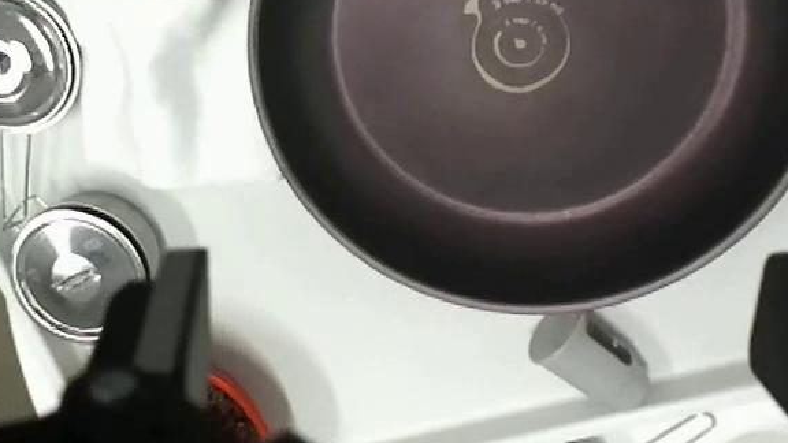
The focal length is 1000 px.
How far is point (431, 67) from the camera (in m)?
0.62
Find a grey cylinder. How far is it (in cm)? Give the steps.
Position in the image: (593, 356)
Edge pixels: (575, 387), (613, 328)
Span in pixels = √((613 − 575)² + (387 − 328)²) = 70 px
Physical span ≈ 4.7 cm
Depth = focal length × physical span ÷ span in pixels = 1000 × 4.7 ÷ 70 = 67.1 cm
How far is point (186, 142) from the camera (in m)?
0.68
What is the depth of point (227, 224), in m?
0.70
